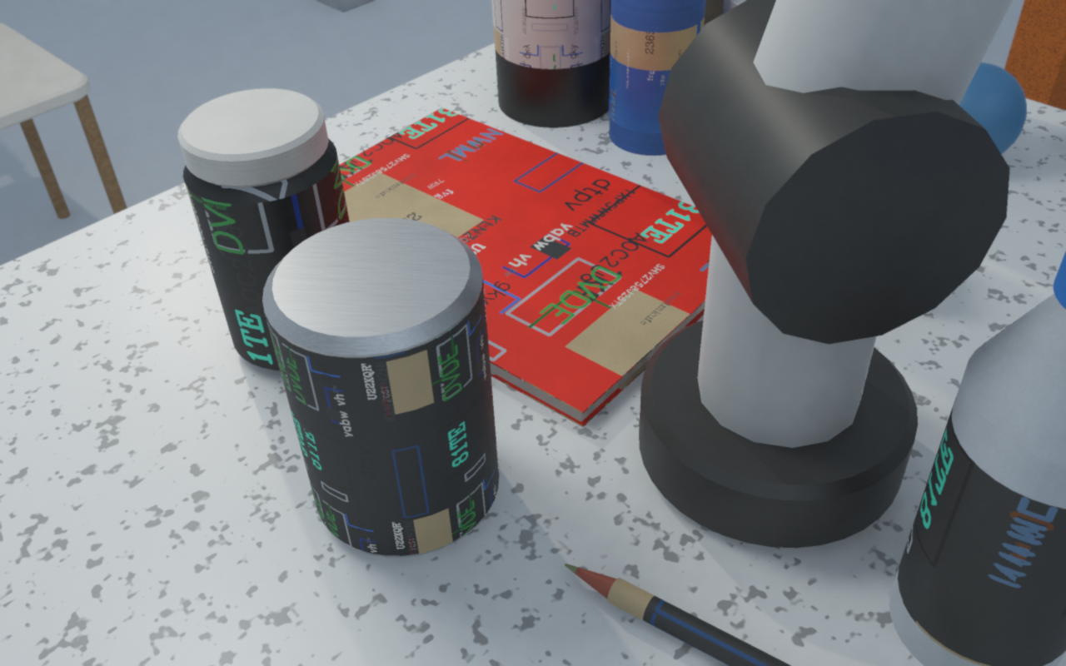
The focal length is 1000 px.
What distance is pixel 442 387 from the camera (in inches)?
13.02

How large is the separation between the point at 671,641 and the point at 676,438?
0.241ft

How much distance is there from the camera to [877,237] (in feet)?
0.967

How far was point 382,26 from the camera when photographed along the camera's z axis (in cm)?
307.0

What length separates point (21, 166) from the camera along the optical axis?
249.5 cm

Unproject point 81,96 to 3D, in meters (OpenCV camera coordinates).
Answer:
(-0.818, -0.429, 1.811)

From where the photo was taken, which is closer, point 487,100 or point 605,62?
point 605,62

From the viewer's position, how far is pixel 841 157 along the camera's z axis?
274 mm

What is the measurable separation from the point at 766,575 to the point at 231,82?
272.9 centimetres

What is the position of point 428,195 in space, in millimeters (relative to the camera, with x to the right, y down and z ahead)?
(-58, -77, 558)

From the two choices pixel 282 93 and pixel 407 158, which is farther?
pixel 407 158

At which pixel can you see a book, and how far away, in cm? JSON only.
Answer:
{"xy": [546, 253], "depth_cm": 51.2}

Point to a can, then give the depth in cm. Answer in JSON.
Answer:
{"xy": [388, 382], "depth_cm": 31.9}

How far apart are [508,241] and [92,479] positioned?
0.228 meters

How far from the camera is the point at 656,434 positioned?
0.383 meters

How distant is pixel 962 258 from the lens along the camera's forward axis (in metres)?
0.307

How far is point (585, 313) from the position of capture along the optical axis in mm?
474

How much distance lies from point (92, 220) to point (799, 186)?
230.4cm

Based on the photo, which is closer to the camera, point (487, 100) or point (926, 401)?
point (926, 401)
